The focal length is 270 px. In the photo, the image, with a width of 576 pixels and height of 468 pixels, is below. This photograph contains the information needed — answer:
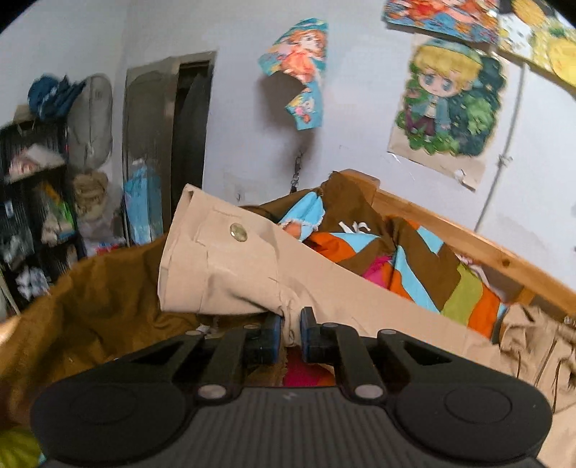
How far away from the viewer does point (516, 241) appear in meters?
0.512

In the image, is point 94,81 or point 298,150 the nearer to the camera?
point 298,150

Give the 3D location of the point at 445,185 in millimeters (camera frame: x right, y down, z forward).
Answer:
(394, -161, 591)

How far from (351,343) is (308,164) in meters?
0.781

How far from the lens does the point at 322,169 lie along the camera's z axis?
2.577 feet

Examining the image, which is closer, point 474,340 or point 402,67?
point 474,340

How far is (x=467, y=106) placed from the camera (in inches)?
18.91

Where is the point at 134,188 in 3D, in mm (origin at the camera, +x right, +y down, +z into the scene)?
(-841, -320, 1233)

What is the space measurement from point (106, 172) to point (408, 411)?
2.321 metres

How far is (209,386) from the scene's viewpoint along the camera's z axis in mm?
60

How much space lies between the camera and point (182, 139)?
111.3cm

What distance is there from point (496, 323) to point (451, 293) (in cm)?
16.7

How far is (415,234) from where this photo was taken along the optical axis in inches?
18.72

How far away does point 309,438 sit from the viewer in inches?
1.72

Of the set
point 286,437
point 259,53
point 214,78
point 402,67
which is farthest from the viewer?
point 214,78

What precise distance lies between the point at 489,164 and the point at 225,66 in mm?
981

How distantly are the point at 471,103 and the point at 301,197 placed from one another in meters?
0.499

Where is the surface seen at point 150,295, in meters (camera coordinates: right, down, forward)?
(-0.145, 0.049, 0.245)

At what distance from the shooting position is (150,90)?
109.3 centimetres

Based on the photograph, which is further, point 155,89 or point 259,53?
point 155,89

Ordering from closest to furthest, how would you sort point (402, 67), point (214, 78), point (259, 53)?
point (402, 67) → point (259, 53) → point (214, 78)

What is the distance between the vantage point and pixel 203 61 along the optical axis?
0.914m

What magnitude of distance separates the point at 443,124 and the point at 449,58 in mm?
188
